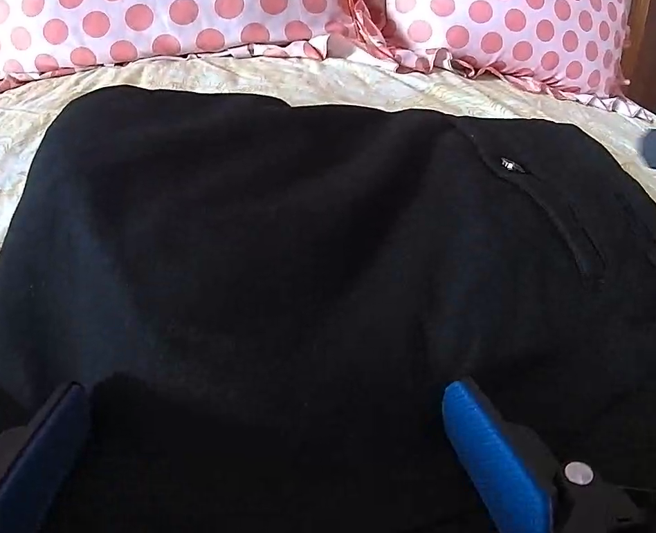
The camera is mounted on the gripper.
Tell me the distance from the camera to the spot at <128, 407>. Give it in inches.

The camera is separated from the spot at <128, 407> by 3.9 inches.

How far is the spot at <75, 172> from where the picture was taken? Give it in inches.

The spot at <75, 172> has a depth from the camera of 5.5 inches.

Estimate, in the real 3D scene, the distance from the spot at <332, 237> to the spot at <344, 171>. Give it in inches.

As the crow flies, the spot at <332, 237> to the spot at <344, 171> is 1.4 inches.

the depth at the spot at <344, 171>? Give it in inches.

The scene depth at the spot at <344, 171> is 6.5 inches.

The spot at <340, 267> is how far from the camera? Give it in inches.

The camera sees the spot at <340, 267> at a depth of 5.3 inches.

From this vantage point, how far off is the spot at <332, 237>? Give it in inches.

The range from the camera to the spot at <332, 237> is 5.6 inches.

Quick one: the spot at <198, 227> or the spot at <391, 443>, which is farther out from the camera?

In terms of distance to the camera, between the spot at <391, 443> and the spot at <198, 227> the larger belongs to the spot at <198, 227>.

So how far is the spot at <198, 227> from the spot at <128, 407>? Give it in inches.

As the crow flies, the spot at <198, 227> to the spot at <128, 407> is 2.4 inches.

